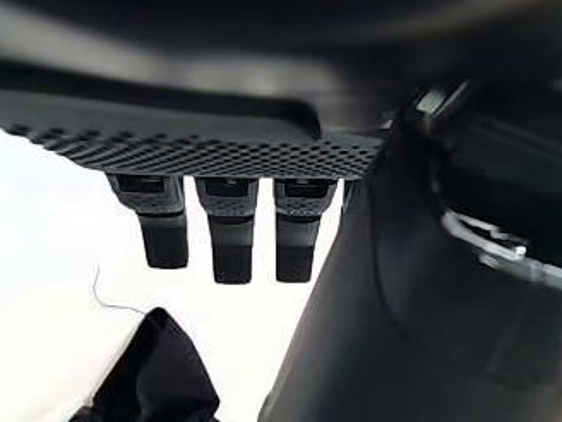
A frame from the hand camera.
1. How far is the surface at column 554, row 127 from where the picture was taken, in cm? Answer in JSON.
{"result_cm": 5.6}
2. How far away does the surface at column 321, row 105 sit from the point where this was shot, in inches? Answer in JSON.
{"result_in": 2.5}
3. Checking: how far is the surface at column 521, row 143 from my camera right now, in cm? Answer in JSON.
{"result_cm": 5.7}
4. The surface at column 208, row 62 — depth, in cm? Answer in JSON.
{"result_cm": 5.4}
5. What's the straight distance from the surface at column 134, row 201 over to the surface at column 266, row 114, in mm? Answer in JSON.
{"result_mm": 91}
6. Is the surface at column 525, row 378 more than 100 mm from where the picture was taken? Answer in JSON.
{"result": false}
